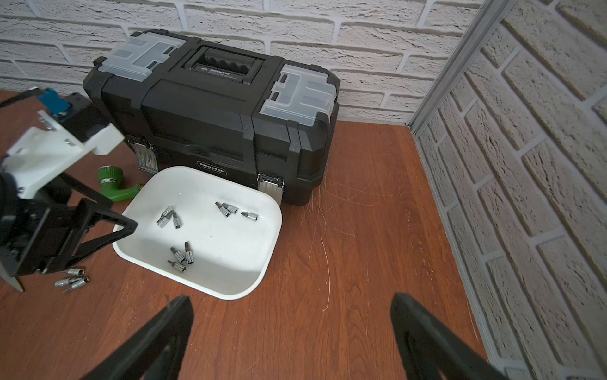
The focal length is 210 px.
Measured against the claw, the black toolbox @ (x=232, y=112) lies left.
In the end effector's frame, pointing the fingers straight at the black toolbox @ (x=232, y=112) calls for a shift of 9 cm to the left and 4 cm up.
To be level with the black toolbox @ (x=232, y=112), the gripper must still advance 26 cm.
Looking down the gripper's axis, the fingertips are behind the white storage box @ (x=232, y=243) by 24 cm.
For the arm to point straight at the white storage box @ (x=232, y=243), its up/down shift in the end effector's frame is 17 cm down.
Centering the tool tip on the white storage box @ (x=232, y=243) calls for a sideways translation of 11 cm to the left.
